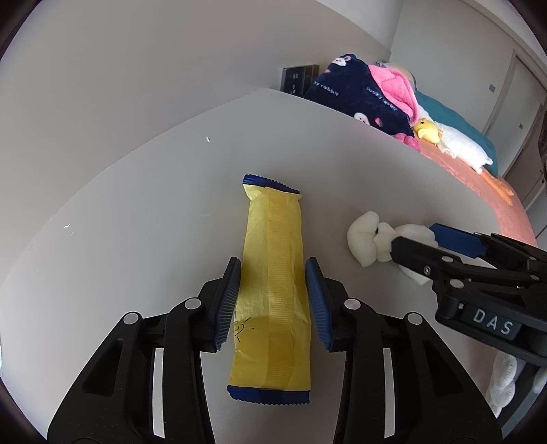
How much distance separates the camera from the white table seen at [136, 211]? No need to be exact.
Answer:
~0.15 meters
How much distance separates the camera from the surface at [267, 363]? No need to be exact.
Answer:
~0.08 meters
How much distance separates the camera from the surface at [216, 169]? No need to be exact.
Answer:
~0.18 meters
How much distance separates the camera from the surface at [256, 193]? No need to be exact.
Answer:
~0.14 meters
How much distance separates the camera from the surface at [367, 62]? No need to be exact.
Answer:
~0.91 meters
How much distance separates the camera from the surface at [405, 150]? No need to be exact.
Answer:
~0.26 meters
